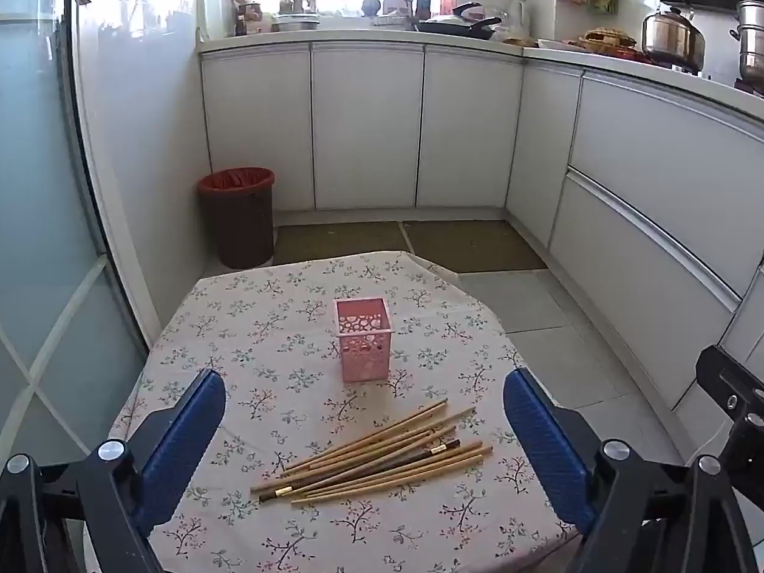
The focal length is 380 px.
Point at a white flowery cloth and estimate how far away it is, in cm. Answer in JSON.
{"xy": [313, 571], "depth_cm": 29.8}
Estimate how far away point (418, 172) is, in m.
1.434
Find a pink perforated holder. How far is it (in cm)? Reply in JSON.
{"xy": [361, 357], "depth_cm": 50.8}
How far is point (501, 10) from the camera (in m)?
1.477
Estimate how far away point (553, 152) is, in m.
1.119
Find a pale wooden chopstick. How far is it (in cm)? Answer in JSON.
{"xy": [432, 409], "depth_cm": 48.6}
